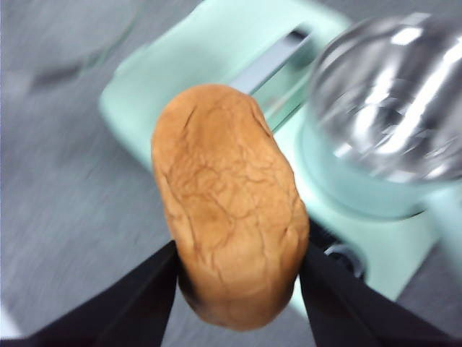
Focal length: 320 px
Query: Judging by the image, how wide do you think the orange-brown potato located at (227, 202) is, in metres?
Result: 0.045 metres
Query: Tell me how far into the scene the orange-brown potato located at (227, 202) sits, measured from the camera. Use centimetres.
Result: The orange-brown potato located at (227, 202) sits about 10.5 centimetres away.
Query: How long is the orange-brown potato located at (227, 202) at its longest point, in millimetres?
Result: About 87 millimetres.
